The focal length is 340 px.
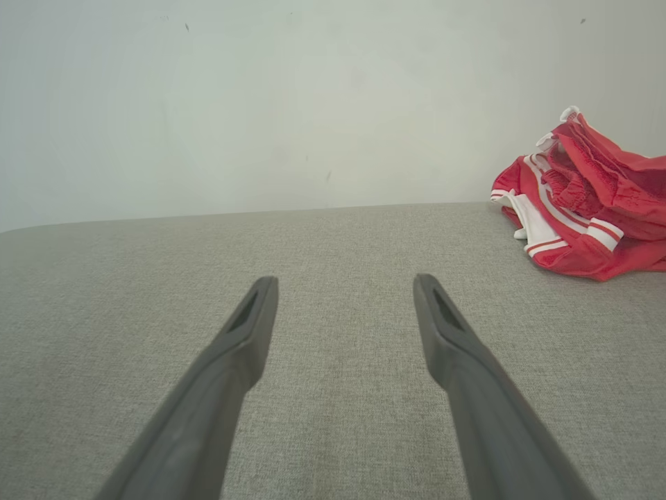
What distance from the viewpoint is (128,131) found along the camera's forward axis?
0.648 m

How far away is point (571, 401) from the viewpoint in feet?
0.571

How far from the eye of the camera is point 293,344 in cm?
23.2

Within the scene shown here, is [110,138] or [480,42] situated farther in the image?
[110,138]

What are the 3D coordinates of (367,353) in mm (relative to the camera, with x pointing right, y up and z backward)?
(22, -68, -219)

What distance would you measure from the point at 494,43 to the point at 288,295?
1.611ft

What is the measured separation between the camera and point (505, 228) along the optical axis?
1.165 feet

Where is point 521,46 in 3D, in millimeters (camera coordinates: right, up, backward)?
(276, 298, -499)

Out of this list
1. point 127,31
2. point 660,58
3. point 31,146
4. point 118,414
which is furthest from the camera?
point 31,146

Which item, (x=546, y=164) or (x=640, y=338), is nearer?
(x=640, y=338)

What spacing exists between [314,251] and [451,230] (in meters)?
0.148

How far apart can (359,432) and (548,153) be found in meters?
0.328

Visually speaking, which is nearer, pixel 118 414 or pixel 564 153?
pixel 118 414

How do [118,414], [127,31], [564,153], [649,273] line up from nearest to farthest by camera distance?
[118,414]
[649,273]
[564,153]
[127,31]

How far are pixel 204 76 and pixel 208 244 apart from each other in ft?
1.183

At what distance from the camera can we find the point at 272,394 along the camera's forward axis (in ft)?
0.654

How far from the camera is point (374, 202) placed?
63.4 centimetres

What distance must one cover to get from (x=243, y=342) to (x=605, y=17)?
2.152ft

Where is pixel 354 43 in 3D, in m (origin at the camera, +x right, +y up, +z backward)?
(0.033, 0.311, -0.536)

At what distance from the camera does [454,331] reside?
84 mm

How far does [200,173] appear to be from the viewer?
0.663 metres

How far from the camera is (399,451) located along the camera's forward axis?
0.535 ft

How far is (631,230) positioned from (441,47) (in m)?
0.397
